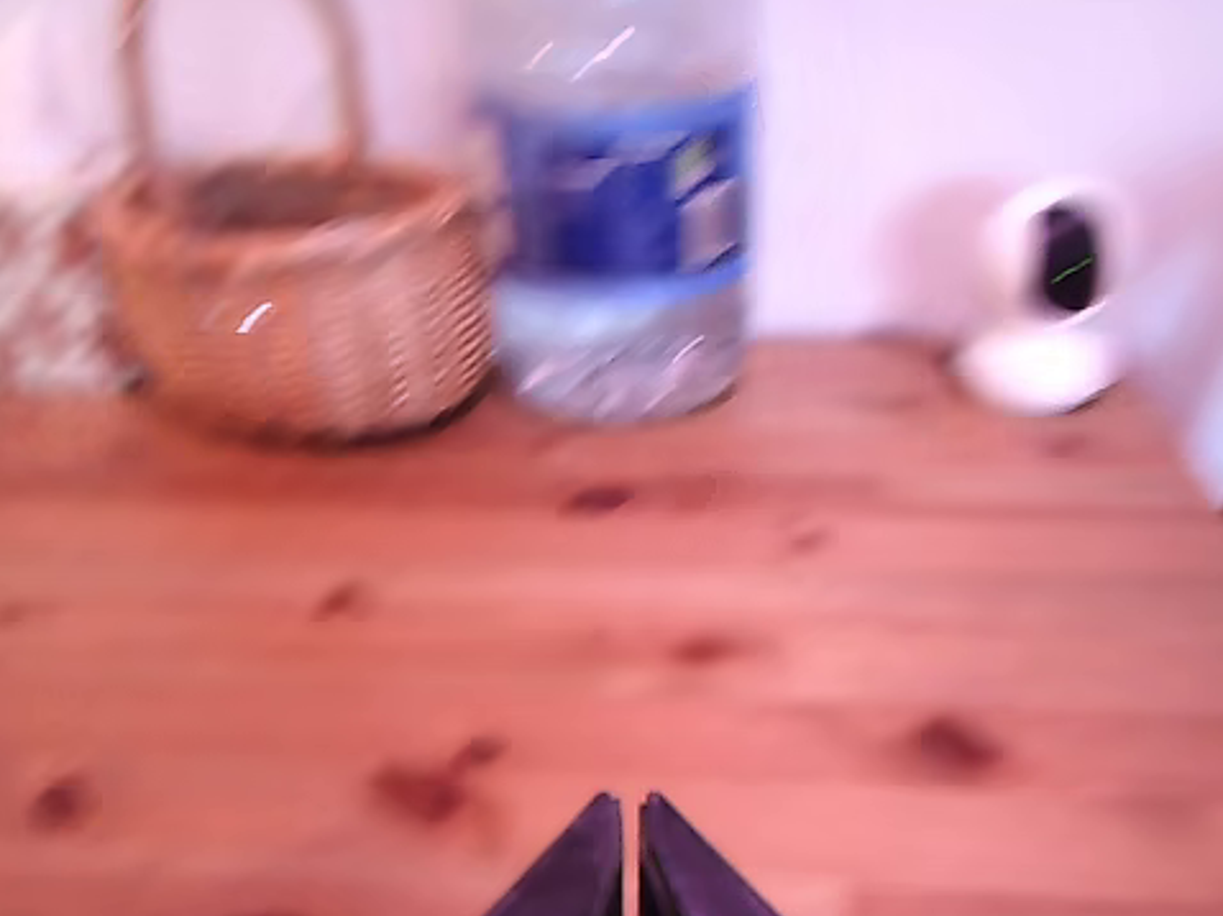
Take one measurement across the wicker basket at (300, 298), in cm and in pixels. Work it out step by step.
Actual size ≈ 20.6 cm
Opposite edges: (101, 203), (469, 203)
Size in pixels = 469 - 101 = 368 px
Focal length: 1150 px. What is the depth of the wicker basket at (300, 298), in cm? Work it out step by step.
Depth = focal length · actual size / size in pixels = 1150 · 20.6 / 368 = 64.4 cm
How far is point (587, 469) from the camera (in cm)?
63.2
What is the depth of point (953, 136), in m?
0.699
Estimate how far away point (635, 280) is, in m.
0.623
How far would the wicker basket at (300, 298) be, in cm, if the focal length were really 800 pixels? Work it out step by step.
Depth = focal length · actual size / size in pixels = 800 · 20.6 / 368 = 44.8 cm
